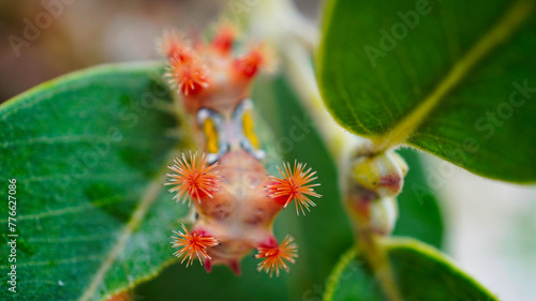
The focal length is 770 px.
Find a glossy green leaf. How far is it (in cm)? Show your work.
Position in the image: (407, 275)
Endpoints: (332, 273), (495, 299)
Apparent size = √((495 - 332)² + (299 - 273)²) = 165 px
True size ≈ 1.5 cm
Distance = focal length · true size / apparent size = 770 · 1.5 / 165 = 7.0 cm
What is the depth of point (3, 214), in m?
0.06
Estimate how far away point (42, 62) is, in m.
0.10
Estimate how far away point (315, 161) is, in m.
0.09
